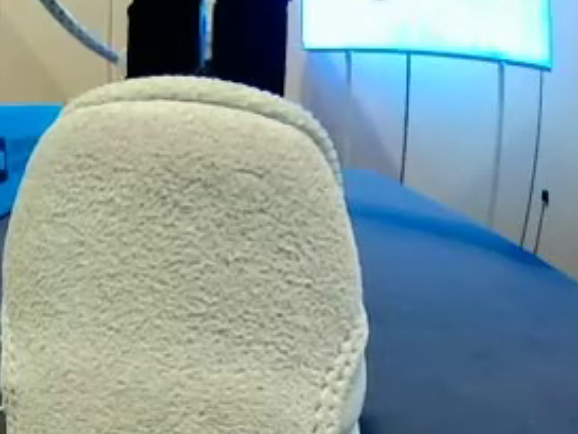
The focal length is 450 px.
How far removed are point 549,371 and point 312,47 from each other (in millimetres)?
1885

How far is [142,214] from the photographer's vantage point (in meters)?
0.06

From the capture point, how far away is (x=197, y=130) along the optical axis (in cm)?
6.2

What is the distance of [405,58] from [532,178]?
945 millimetres

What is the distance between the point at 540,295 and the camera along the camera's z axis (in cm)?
35.8

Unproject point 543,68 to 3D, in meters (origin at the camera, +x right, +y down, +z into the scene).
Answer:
(0.963, -0.567, 1.409)

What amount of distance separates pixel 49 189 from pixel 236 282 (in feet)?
0.10

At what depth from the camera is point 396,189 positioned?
82.8 cm

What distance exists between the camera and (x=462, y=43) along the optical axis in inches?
60.70

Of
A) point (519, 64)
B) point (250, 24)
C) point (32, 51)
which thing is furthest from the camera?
point (32, 51)

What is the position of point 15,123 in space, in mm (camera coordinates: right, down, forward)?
(-342, -133, 492)

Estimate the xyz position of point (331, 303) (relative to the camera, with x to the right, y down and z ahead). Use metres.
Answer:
(0.006, 0.013, 0.065)

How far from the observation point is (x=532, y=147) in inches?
86.66

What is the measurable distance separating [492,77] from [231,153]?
236.0cm

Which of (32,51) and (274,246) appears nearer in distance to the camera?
(274,246)

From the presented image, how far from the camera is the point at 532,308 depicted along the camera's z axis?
1.076 feet

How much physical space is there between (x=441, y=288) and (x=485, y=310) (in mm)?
46

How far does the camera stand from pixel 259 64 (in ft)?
0.42

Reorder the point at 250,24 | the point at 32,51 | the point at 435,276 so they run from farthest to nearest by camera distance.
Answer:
the point at 32,51
the point at 435,276
the point at 250,24

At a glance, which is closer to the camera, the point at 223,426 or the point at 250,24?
the point at 223,426

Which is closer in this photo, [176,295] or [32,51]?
[176,295]

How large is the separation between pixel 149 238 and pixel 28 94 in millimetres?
2878

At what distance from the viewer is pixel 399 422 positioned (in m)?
0.18
